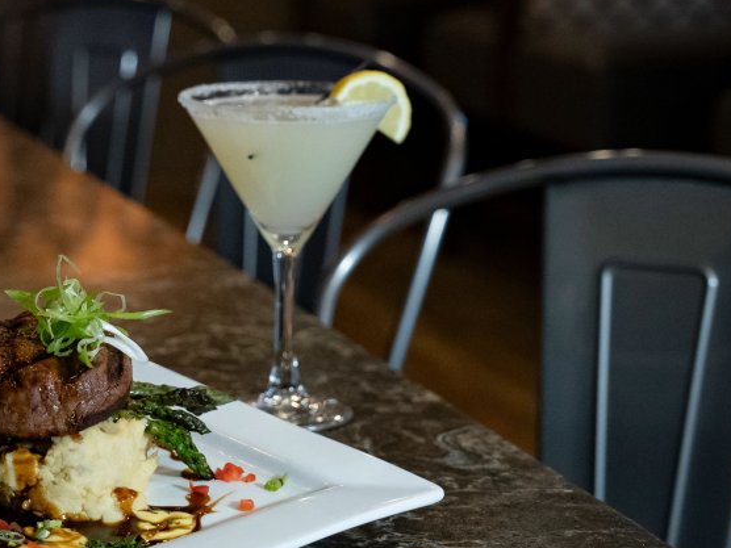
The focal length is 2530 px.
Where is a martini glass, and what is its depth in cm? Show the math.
Location: (284, 195)
Endpoints: (275, 82), (303, 425)
Size in the image = sqrt((303 - 275)^2 + (425 - 82)^2) = 344 px
Physical size: about 18.7 cm
Distance = focal length * physical size / size in the image = 2530 * 18.7 / 344 = 137.5 cm
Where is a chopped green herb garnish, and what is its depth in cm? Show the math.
Location: (79, 316)
Endpoints: (7, 295), (141, 351)
Size in the image = sqrt((141 - 7)^2 + (351 - 295)^2) = 145 px
Physical size: about 6.7 cm
Distance = focal length * physical size / size in the image = 2530 * 6.7 / 145 = 116.9 cm
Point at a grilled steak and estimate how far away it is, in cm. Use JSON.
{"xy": [33, 383], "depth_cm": 113.3}
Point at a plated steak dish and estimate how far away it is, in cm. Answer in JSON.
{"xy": [36, 444], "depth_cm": 115.1}
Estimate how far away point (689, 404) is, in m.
1.610
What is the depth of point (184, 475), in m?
1.197
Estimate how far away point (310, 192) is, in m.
1.379
